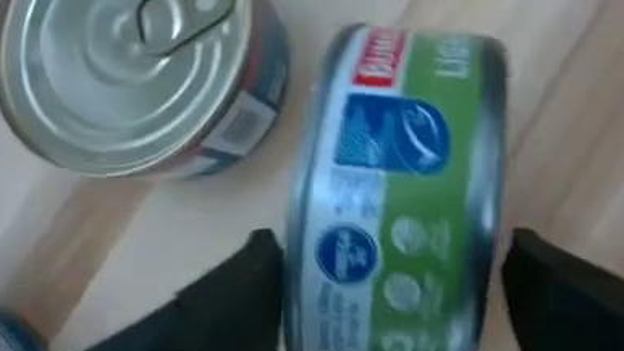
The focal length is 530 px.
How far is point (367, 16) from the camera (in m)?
0.184
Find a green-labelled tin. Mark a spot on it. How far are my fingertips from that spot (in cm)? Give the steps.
Where the fingertips would meet: pixel (392, 258), depth ≈ 11.0 cm
Green-labelled tin: pixel (390, 220), depth ≈ 8.7 cm
Ahead = object depth - fingertip depth = 8.7 - 11.0 = -2.3 cm
Right of the fingertips ≈ -0.2 cm
Down from the fingertips ≈ -1.0 cm
Distance = √(ahead² + right² + down²) = √((-2.3)² + (-0.2)² + (-1.0)²) = 2.5 cm
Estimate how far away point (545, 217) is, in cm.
16.3
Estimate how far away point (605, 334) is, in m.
0.070
